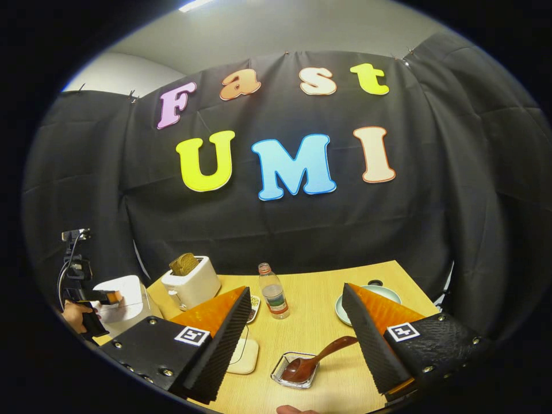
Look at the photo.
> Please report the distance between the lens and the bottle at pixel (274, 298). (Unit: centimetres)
It's about 43.7 centimetres away.
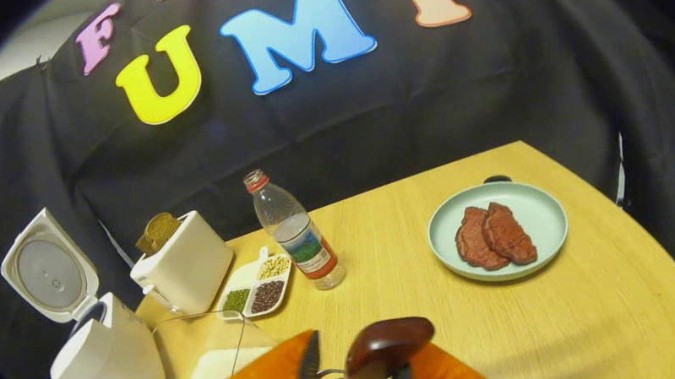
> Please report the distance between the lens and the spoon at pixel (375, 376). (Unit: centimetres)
It's about 8.5 centimetres away.
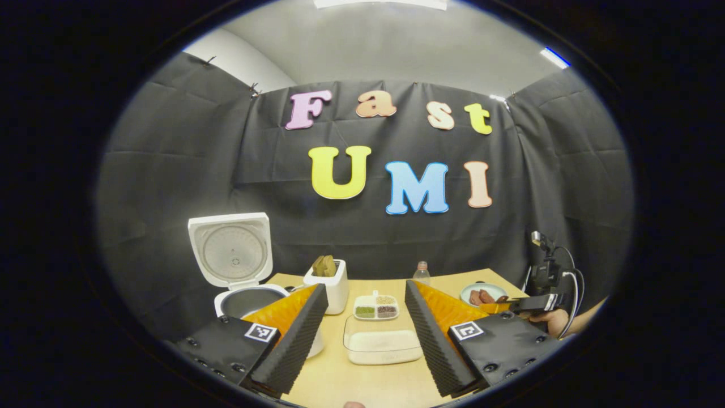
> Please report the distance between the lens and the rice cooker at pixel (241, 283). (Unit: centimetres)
It's about 43.5 centimetres away.
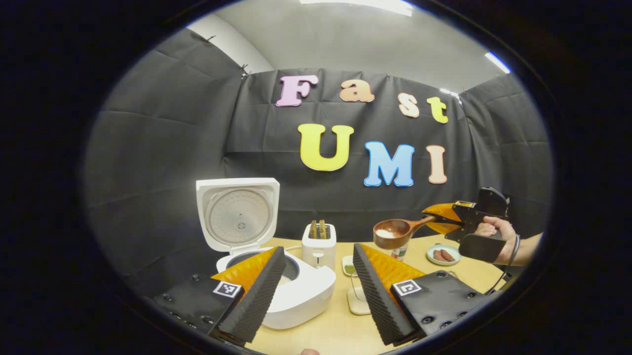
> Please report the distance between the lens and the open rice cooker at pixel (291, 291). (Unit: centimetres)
It's about 25.0 centimetres away.
